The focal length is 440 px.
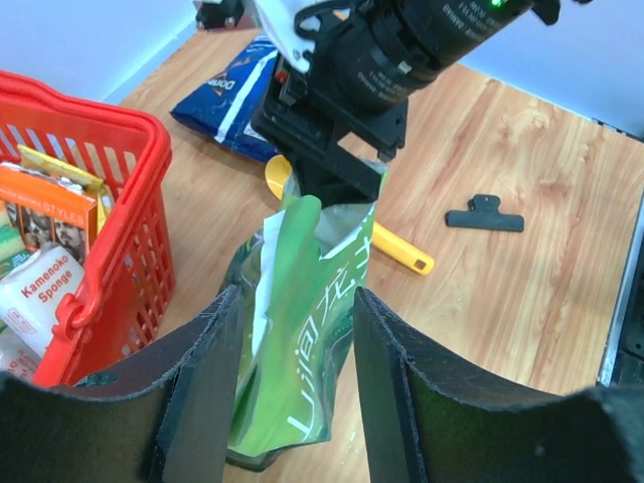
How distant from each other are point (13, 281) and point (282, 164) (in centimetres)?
31.1

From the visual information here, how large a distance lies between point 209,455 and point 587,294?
57.2 cm

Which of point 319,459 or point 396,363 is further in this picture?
point 319,459

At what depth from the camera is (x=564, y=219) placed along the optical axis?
593mm

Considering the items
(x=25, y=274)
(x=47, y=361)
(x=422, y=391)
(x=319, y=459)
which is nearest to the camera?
(x=422, y=391)

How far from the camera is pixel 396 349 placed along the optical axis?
9.2cm

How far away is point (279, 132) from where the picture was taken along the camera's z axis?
0.256 meters

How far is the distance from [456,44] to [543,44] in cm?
59.4

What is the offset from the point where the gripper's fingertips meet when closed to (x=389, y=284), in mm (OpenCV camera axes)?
(89, 32, 375)

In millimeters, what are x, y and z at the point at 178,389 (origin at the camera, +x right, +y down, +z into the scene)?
(-23, 24, 69)

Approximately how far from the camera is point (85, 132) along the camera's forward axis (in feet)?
1.023

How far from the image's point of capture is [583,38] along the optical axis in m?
0.668

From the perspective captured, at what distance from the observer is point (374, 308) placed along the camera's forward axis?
0.122 metres

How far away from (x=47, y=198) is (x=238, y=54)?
38.9 centimetres

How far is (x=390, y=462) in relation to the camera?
86 mm

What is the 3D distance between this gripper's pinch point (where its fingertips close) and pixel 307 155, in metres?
0.142

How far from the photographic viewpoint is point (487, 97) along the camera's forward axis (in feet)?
2.255

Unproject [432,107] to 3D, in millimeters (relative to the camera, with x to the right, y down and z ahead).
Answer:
(165, -203, 665)

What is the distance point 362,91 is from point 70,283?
10.78 inches

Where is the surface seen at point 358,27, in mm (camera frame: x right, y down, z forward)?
(20, -119, 244)

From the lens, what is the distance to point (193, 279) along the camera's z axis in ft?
1.642

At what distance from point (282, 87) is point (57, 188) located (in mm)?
220

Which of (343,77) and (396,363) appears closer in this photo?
(396,363)

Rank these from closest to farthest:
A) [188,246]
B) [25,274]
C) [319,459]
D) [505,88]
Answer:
[25,274] → [319,459] → [188,246] → [505,88]

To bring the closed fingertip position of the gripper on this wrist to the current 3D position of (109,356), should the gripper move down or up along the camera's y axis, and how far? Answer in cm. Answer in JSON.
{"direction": "down", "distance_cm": 6.9}

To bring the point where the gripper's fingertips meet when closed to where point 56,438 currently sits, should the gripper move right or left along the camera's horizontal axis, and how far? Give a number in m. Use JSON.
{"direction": "left", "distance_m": 0.016}
